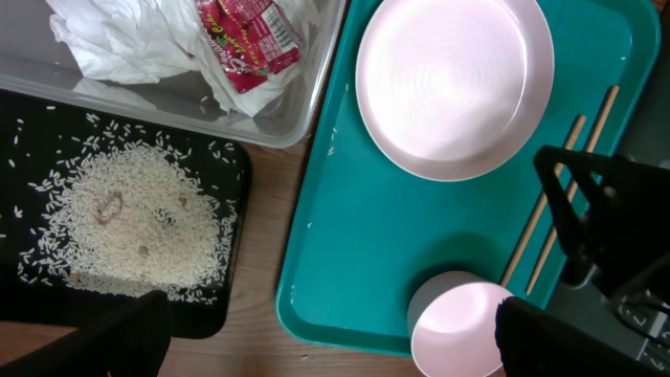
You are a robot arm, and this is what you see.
**Question:** How far away along the pointing direction is the round white plate near [454, 68] from the gripper fingertips? Answer in a sentence.
**Answer:** The approach depth from the fingertips to the round white plate near [454, 68] is about 0.266 meters.

**Question:** With respect to the gripper, is the round white plate near [454, 68] located on the left or on the right? Answer in a sentence.
**Answer:** The side of the gripper that the round white plate near [454, 68] is on is the right.

**Question:** wrist view, fingers at the round white plate near [454, 68], up or down? Answer in a sentence.
**Answer:** To be aimed dead at the round white plate near [454, 68], I should move in my camera view up.

